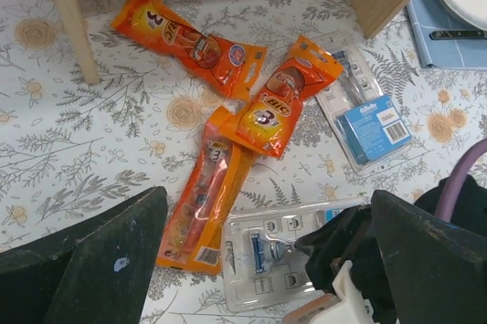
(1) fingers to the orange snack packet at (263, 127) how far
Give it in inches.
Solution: 10.1 inches
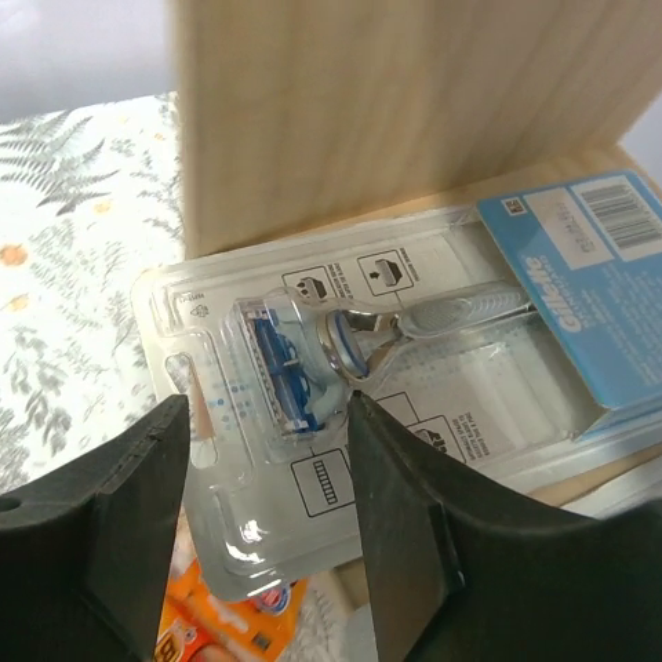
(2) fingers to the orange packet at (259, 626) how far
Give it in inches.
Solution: 8.2 inches
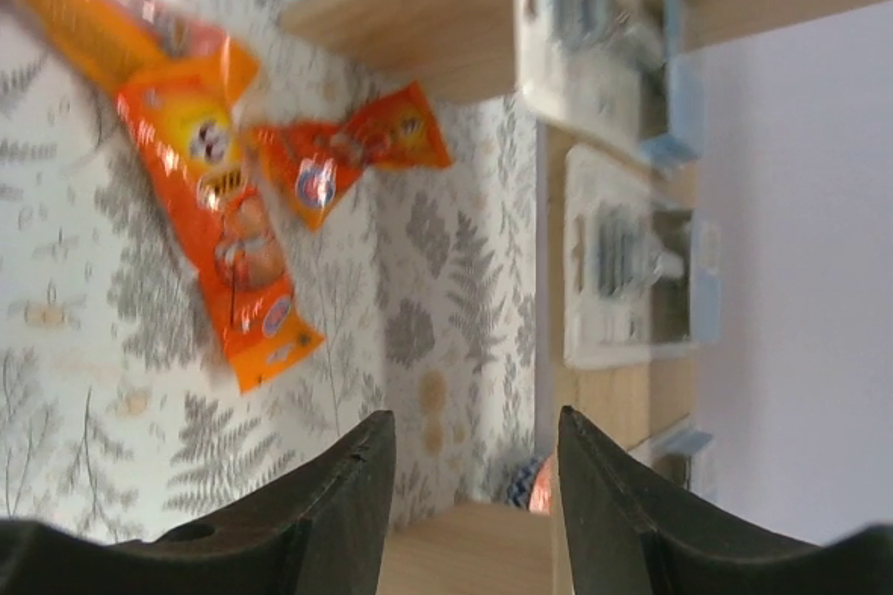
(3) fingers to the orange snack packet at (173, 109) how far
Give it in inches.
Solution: 10.2 inches
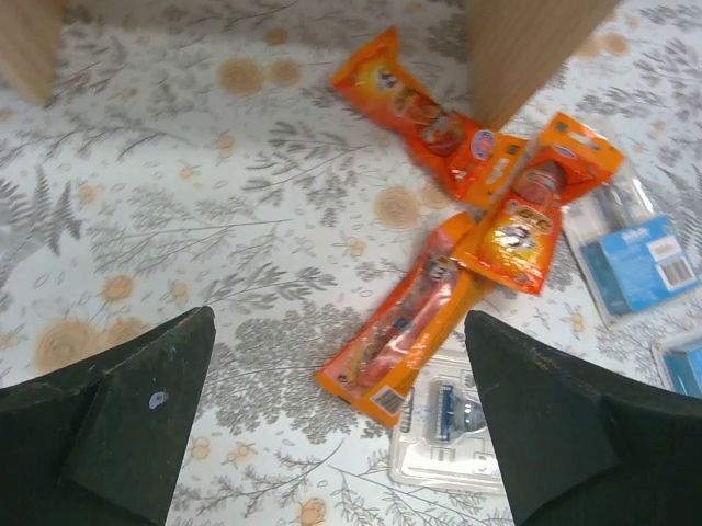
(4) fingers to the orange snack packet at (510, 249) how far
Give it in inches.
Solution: 9.3 inches
